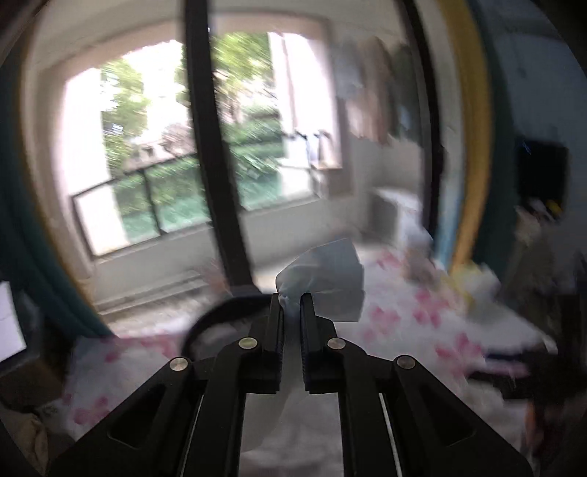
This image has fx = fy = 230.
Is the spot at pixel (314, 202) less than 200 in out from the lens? yes
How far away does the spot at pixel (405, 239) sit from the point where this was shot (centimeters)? 46.7 cm
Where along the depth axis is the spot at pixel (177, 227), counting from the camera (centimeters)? 181.4 cm
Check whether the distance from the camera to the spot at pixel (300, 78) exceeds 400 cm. no
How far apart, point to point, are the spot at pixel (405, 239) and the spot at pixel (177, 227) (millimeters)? 1847 mm
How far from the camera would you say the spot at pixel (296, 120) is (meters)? 2.023 m
